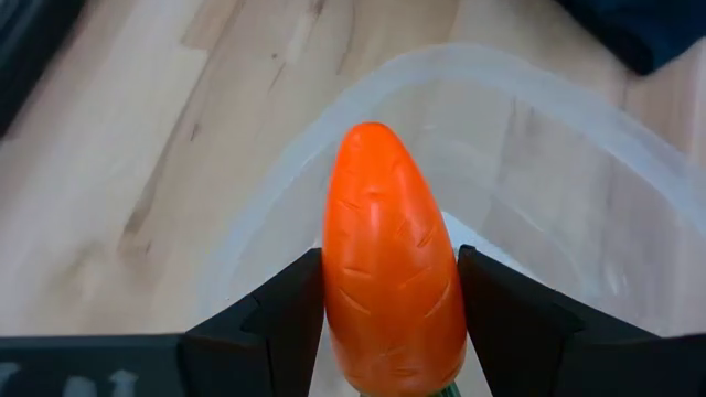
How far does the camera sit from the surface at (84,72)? Roughly 0.212 meters from the viewpoint.
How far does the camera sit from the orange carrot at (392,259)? Roughly 0.081 meters from the viewpoint.
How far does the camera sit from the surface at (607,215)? Roughly 0.171 meters from the viewpoint.
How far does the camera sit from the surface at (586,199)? Roughly 0.174 meters from the viewpoint.
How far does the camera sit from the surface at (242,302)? Roughly 0.072 meters from the viewpoint.
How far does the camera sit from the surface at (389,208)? Roughly 0.084 meters from the viewpoint.
